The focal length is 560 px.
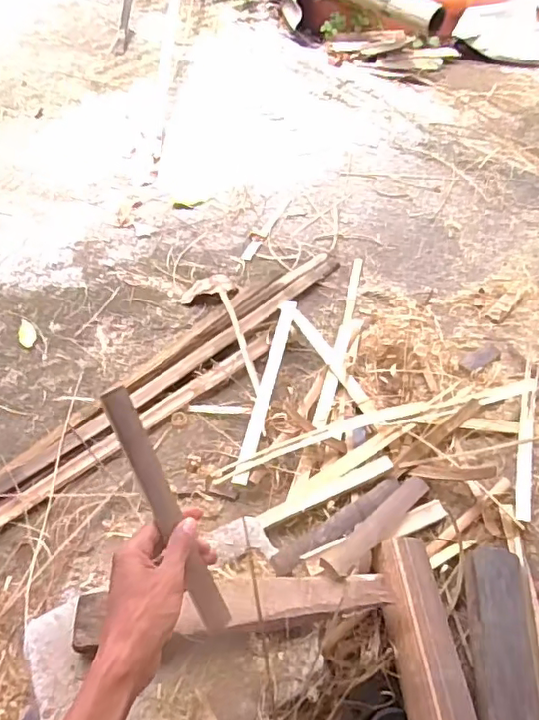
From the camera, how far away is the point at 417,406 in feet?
2.80

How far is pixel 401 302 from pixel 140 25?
1.43 meters

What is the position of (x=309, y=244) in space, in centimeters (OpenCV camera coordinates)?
(8.0, -23.0, 112.1)

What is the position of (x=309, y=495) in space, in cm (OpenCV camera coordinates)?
(5.6, 18.8, 78.4)

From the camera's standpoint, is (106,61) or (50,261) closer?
(50,261)

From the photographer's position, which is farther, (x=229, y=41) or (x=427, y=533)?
(x=229, y=41)

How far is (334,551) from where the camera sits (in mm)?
625

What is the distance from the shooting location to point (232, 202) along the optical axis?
1.24m

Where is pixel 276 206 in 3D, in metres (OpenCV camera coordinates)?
(0.016, -0.329, 1.211)

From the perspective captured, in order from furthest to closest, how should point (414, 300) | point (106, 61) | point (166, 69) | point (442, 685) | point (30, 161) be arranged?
1. point (106, 61)
2. point (166, 69)
3. point (30, 161)
4. point (414, 300)
5. point (442, 685)

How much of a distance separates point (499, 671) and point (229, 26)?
1.86 meters

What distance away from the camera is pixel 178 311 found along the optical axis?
1.03 m

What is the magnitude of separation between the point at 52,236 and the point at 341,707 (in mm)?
1013

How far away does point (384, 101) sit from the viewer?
4.851ft

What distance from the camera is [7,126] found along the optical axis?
1478mm

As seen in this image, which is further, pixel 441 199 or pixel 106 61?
pixel 106 61

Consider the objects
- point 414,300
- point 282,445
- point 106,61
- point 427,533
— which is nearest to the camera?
point 427,533

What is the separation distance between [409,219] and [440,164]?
21.1cm

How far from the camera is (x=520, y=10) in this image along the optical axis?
1.75 metres

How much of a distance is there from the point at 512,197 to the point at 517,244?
0.483 ft

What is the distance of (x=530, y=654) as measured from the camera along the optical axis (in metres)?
0.60

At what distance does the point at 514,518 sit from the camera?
73.4 cm

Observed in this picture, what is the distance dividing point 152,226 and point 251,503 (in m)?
0.67
